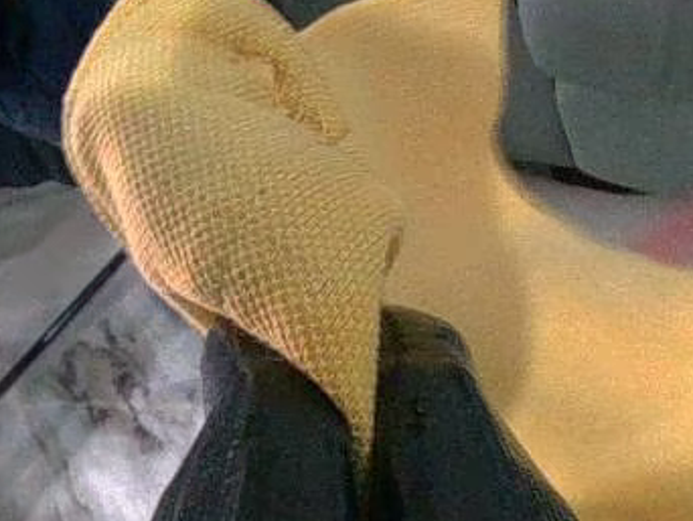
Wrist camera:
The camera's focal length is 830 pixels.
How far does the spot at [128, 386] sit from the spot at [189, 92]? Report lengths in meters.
approximately 1.11 m

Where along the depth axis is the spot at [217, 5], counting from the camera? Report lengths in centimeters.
approximately 9 cm

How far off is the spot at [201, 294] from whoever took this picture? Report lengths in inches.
approximately 3 in

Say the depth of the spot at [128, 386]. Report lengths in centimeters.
approximately 114 cm

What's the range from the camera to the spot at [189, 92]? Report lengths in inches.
approximately 3 in

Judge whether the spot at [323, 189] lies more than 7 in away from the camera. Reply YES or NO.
NO

